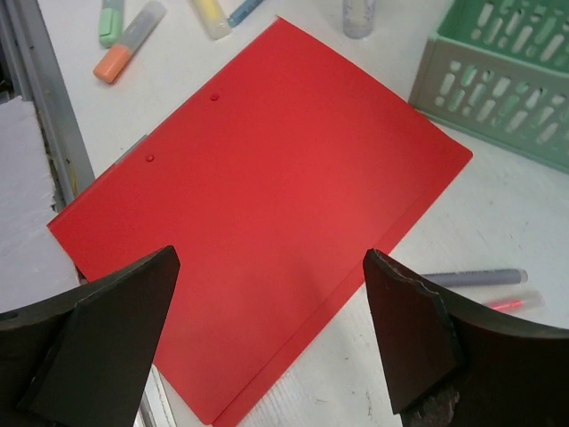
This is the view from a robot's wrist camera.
The camera's distance to the surface at <131, 184> comes out to 0.327 meters.
The range from the camera to the surface at <209, 278> is 0.294 meters.
The real-world distance between the surface at <145, 402> and the surface at <166, 378> is approximately 0.029 meters.
From the viewpoint of this photo, the surface at <219, 233> is 0.304 meters away.
